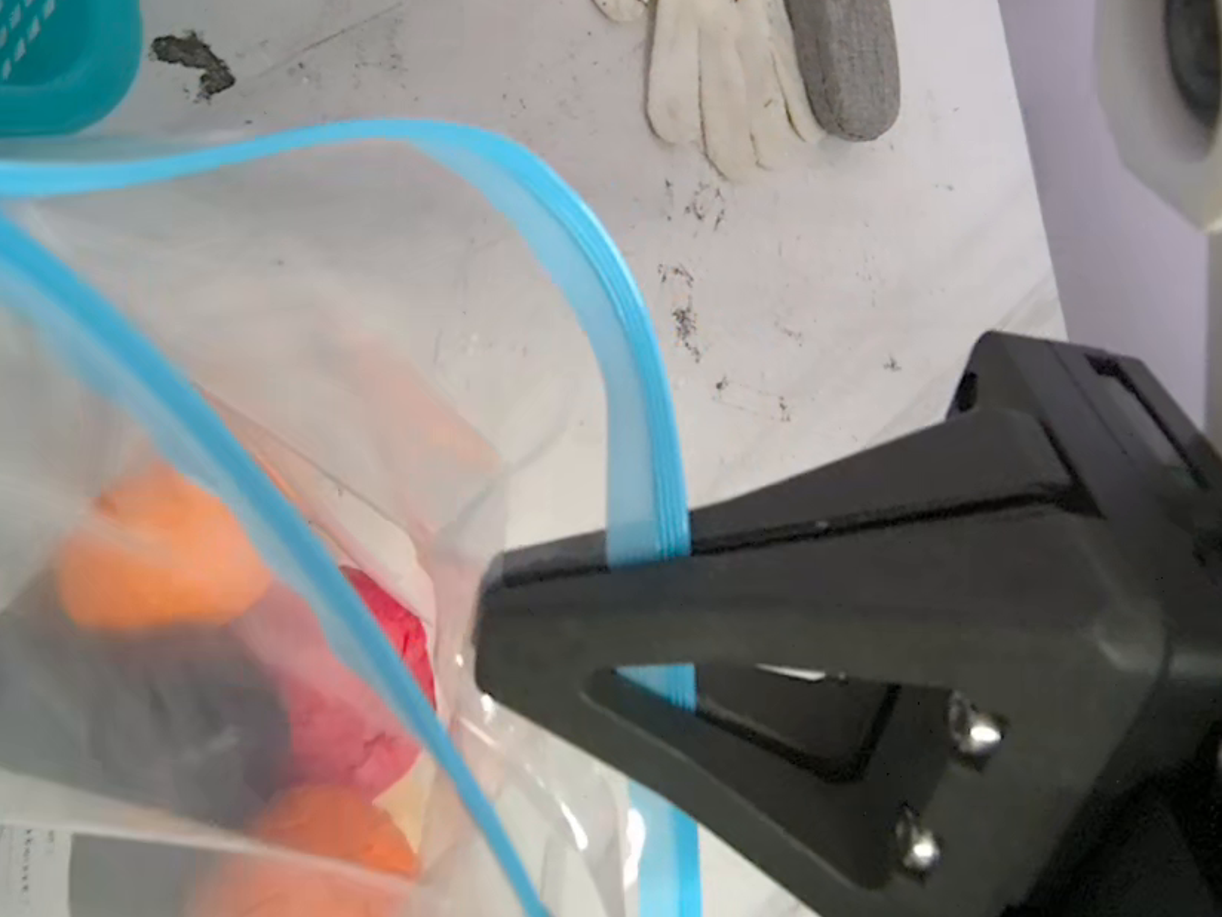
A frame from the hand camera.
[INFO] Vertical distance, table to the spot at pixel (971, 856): 12 in
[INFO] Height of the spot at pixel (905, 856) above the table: 11 in
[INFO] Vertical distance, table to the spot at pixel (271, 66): 0 in
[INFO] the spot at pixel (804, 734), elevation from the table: 11 in
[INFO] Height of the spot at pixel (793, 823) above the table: 11 in
